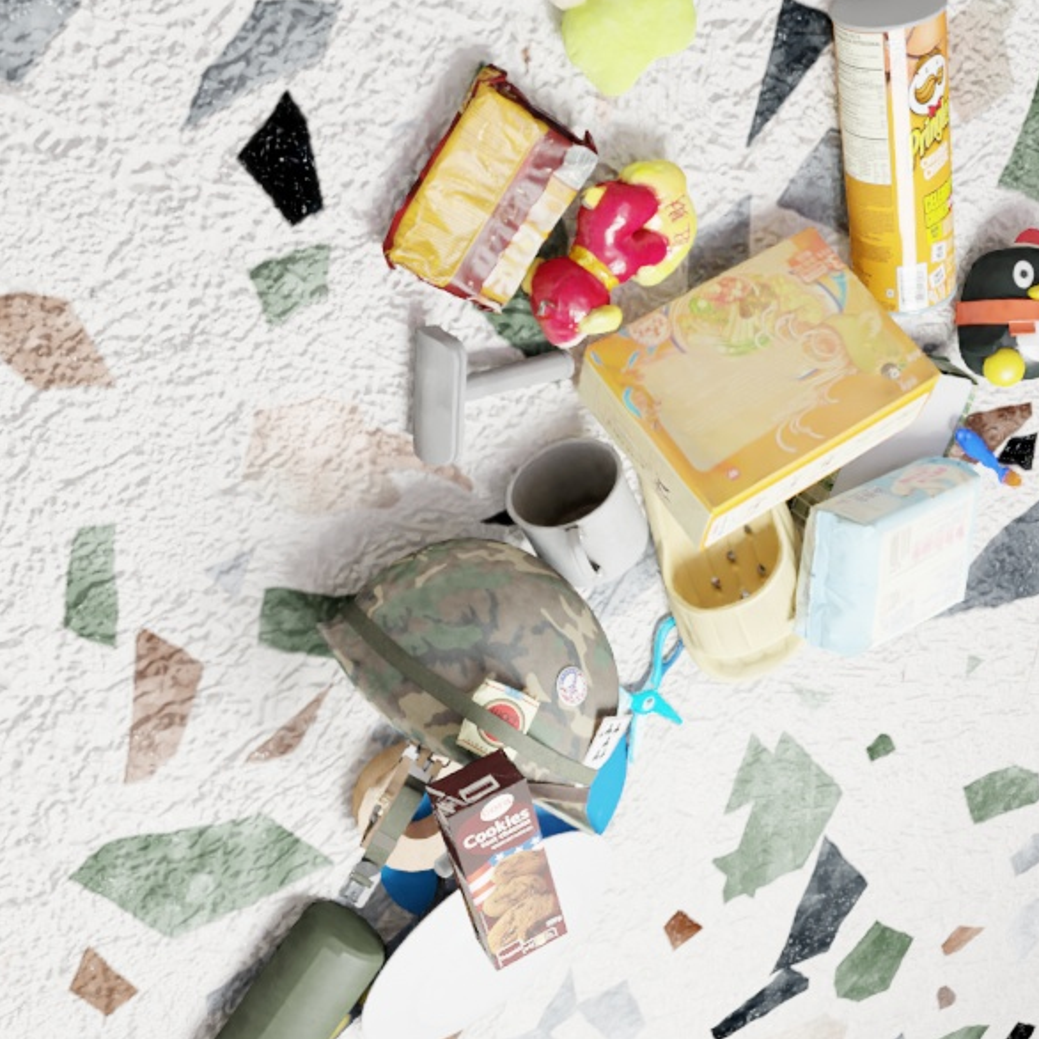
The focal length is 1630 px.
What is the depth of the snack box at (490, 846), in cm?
97.7
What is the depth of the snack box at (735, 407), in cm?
109.9
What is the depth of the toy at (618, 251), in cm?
104.0
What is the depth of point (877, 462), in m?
1.253
